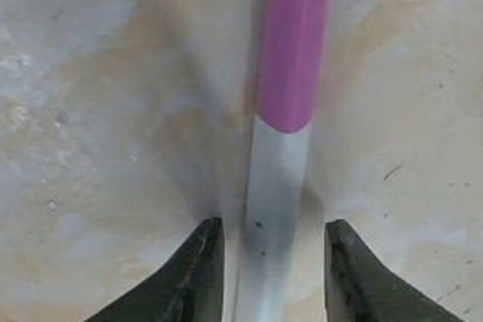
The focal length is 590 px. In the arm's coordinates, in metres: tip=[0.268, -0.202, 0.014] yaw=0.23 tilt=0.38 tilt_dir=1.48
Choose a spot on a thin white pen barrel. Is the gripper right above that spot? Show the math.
Thin white pen barrel: at (276, 167)
Where the gripper would land: (277, 235)
Offset right in the picture: about -0.001 m
Offset up in the picture: about 0.023 m
Picture right, in the arm's axes = (cos(yaw), sin(yaw)) = (cos(0.23), sin(0.23)) = (0.974, 0.228)
Picture up, in the arm's axes = (-sin(yaw), cos(yaw)) = (-0.228, 0.974)
Move = offset right * picture right + offset up * picture up = -0.001 * (0.974, 0.228) + 0.023 * (-0.228, 0.974) = (-0.006, 0.022) m
Target = tip + move = (0.268, -0.202) + (-0.006, 0.022) = (0.262, -0.180) m
Distance to move = sqrt((-0.006)^2 + 0.022^2) = 0.023 m
Lined up (within 0.02 m)? 0.023 >= 0.02, so no
